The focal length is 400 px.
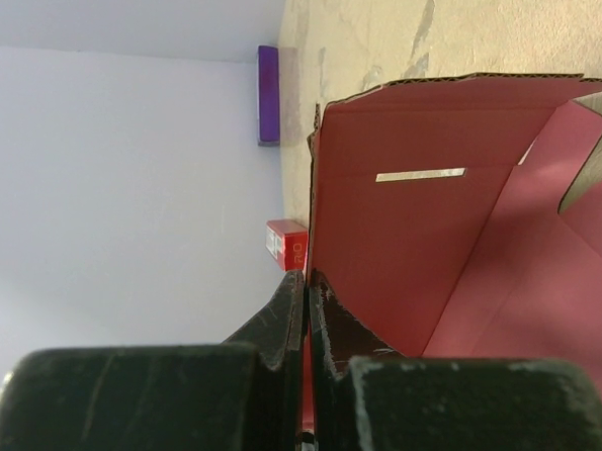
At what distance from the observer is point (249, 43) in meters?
0.794

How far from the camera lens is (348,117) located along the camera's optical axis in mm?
111

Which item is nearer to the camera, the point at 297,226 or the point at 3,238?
the point at 297,226

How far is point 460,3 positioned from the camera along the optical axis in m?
0.182

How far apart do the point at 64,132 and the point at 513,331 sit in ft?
2.752

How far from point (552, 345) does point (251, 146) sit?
744mm

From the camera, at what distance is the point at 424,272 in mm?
166

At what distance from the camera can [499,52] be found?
6.17 inches

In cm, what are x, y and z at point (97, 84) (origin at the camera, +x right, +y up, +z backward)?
(-39.9, 27.7, -78.9)

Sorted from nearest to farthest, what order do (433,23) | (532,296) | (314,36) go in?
(532,296), (433,23), (314,36)

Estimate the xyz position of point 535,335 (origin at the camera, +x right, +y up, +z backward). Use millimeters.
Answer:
(85, -40, -140)

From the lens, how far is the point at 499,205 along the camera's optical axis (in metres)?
0.151

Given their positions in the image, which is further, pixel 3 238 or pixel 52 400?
pixel 3 238

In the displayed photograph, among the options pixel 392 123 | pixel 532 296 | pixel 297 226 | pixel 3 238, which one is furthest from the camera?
pixel 3 238

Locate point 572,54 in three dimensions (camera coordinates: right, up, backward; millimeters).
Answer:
(86, 54, -123)

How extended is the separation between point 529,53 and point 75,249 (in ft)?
2.545

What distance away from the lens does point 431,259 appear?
0.533ft

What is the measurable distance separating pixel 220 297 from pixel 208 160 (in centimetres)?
27.3

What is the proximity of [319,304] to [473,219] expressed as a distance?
83 mm

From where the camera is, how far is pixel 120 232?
2.458ft

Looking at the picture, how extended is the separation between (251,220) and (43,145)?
0.412 m

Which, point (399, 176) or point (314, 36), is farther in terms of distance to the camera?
point (314, 36)

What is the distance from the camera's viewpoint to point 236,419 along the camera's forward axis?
0.102 ft
